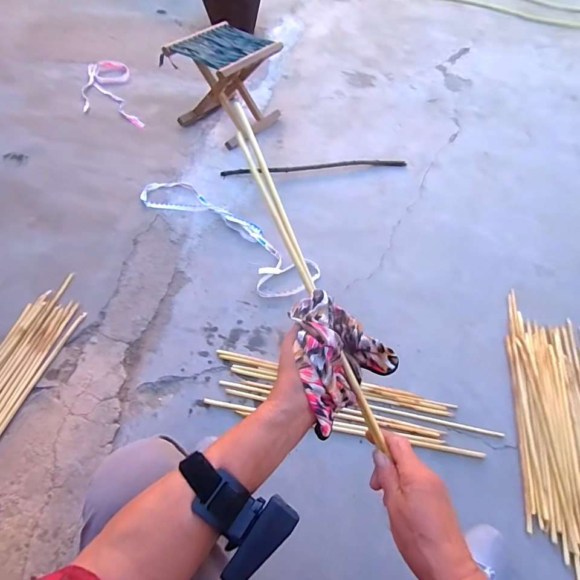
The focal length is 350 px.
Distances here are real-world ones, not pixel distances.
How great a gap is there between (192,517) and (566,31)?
2.84 meters

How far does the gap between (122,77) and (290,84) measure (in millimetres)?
706

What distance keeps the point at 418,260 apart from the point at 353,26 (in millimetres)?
1587

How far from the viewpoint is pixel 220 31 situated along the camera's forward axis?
3.938 feet

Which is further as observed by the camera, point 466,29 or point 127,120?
point 466,29

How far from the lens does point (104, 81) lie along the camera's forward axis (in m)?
1.47

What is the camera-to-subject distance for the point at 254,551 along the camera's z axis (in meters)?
0.29

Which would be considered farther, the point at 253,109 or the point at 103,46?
the point at 103,46

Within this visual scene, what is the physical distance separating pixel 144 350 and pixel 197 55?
93.8 cm

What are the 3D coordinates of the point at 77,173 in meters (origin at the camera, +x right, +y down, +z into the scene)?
(-0.708, -0.386, 1.176)

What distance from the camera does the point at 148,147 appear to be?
1231 mm

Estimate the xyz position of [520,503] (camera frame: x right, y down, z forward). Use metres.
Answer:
(0.437, 0.405, 0.671)

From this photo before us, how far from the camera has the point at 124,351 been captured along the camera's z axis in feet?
2.74

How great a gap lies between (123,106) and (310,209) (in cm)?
90.4

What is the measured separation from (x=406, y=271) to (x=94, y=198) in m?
0.99

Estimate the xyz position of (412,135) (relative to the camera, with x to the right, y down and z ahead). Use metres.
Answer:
(0.469, -0.591, 1.350)

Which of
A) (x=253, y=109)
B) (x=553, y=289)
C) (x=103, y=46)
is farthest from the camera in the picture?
(x=103, y=46)

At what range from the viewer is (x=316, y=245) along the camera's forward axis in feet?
3.44

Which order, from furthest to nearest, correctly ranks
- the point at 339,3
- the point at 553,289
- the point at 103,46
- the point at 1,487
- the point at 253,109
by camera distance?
1. the point at 339,3
2. the point at 103,46
3. the point at 253,109
4. the point at 553,289
5. the point at 1,487

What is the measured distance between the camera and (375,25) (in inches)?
75.09

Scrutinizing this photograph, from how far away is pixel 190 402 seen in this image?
2.523 ft

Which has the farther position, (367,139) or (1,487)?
(367,139)

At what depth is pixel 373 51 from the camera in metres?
1.74
